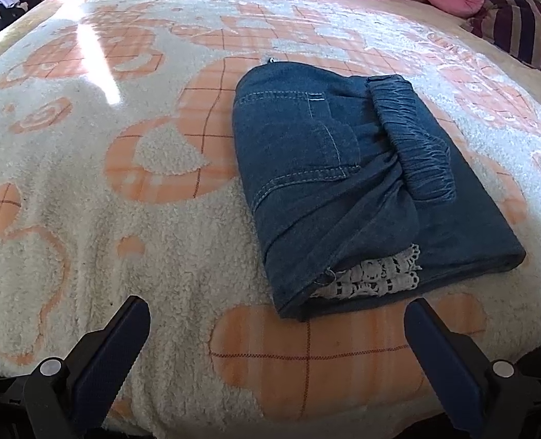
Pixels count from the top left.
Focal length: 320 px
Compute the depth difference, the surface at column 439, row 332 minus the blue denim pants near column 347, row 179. Something like -7.4 centimetres.
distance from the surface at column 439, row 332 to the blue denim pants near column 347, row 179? Close to 9.3 centimetres.
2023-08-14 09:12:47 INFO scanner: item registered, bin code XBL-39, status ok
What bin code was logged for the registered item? XBL-39
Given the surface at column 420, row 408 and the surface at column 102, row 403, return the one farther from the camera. the surface at column 420, row 408
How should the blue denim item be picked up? Pinch a raised fold of the fabric firmly and lift slowly, taking care not to grab the cloth underneath.
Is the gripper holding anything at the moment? No, its fingers are open and there is nothing between them in its grasp.
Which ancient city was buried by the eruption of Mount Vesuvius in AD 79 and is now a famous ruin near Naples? Pompeii
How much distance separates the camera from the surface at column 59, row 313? It's about 14.2 centimetres away.
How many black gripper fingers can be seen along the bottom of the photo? Two black gripper fingers can be seen.
